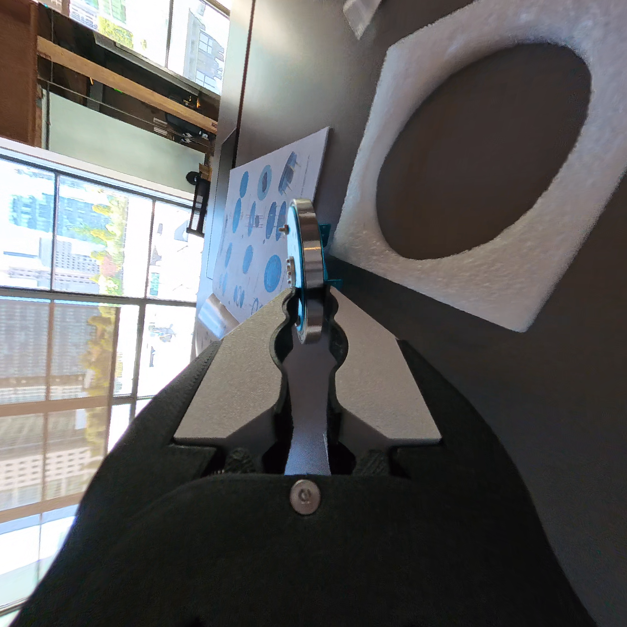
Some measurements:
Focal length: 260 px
(1) Would the grey table seen at (542, 405) be more than 200 mm from the camera in this shot?
(1) Yes (2) No
Solution: 2
(2) i need the depth for the surface at (9, 261)
(1) 2432 mm (2) 1521 mm (3) 595 mm (4) 952 mm
Solution: 1
(3) Can you tell how far the surface at (360, 346) is from the camera?
(1) 92 mm (2) 52 mm
Solution: 1
(4) Would you say the surface at (405, 140) sits under 60 mm away from the camera?
(1) No (2) Yes
Solution: 1
(5) If you measured straight from the grey table seen at (542, 405) to the surface at (489, 538) with a ruler, what would you get?
(1) 69 mm (2) 39 mm (3) 122 mm
Solution: 1
(6) How far is the surface at (489, 538) from me, looking through this camera?
(1) 22 mm (2) 45 mm
Solution: 2
(7) I'd like to know the distance between the surface at (9, 261) and the surface at (447, 360).
(1) 3723 mm (2) 6542 mm (3) 2119 mm (4) 11494 mm
Solution: 1
(8) What depth does the camera see the surface at (52, 231) at?
(1) 1389 mm (2) 2557 mm
Solution: 2
